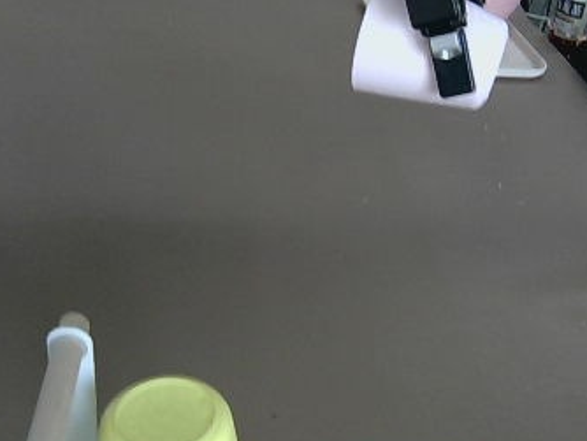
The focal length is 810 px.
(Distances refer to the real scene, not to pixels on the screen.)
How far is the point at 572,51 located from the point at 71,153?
780mm

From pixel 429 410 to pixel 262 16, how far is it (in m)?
0.796

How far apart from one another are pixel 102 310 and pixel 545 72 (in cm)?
76.5

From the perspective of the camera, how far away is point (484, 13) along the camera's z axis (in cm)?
53.3

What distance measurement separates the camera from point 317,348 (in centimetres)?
63.1

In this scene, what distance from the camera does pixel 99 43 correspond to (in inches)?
42.97

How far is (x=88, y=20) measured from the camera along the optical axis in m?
1.153

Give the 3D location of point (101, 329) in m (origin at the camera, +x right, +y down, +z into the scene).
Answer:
(-0.148, 0.084, 0.630)

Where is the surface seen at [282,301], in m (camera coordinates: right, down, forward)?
(-0.009, 0.068, 0.677)

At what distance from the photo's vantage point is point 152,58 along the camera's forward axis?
106.4cm

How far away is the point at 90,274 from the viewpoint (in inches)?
26.95

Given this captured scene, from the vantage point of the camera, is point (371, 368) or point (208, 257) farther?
point (208, 257)

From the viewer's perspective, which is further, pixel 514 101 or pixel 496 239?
pixel 514 101

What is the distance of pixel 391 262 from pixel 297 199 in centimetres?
12.7

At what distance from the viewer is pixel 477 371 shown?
24.61 inches

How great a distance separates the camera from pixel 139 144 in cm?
87.3

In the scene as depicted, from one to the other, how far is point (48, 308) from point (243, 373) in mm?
167

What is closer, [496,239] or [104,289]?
[104,289]

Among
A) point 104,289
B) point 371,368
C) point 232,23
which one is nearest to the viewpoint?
point 371,368

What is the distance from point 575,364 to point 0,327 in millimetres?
448

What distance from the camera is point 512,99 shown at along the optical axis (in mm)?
1061

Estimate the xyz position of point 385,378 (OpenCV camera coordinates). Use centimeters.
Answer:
(7.0, 12.0, 61.0)

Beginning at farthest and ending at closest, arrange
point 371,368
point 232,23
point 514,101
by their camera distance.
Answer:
point 232,23 > point 514,101 > point 371,368
